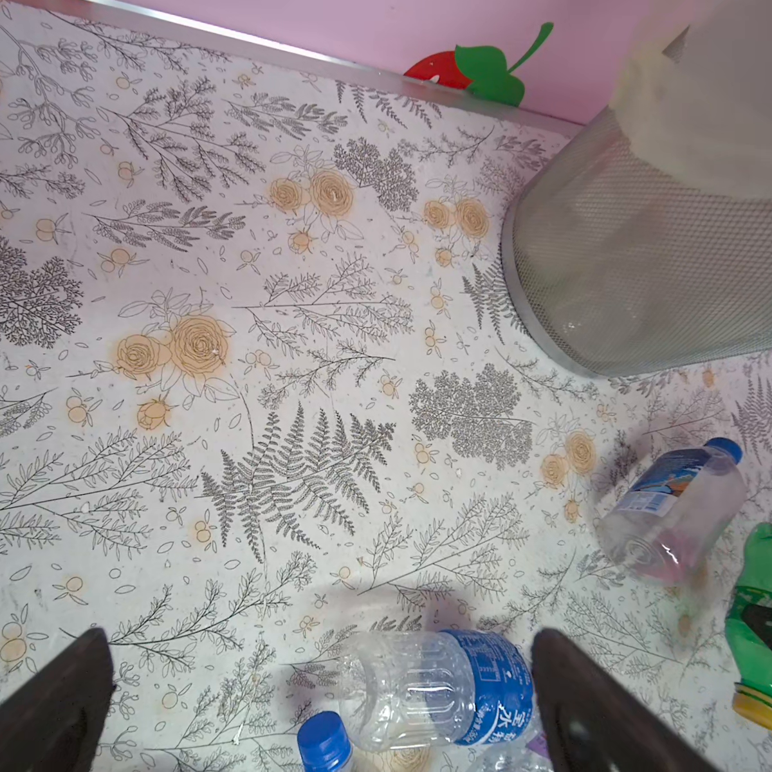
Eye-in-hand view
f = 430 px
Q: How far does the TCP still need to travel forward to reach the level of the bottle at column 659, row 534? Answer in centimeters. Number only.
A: 22.1
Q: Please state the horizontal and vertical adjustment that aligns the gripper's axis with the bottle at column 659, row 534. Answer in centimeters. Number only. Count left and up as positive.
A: [-28.5, -17.7]
